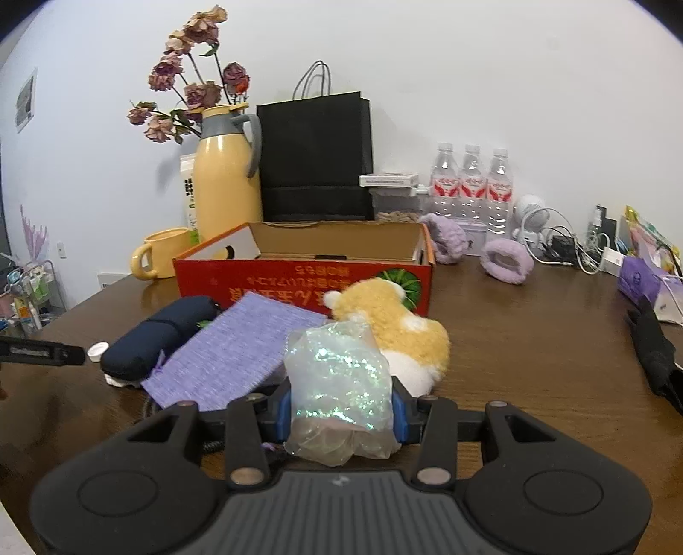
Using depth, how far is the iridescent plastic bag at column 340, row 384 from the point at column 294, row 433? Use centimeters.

2.6 centimeters

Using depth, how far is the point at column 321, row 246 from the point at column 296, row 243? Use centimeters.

4.7 centimeters

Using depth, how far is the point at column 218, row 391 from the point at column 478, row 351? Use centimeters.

24.1 centimeters

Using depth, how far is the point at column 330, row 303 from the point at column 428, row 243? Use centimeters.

20.2 centimeters

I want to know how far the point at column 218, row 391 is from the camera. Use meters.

0.201 meters or so.

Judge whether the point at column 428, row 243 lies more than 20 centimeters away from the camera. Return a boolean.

true

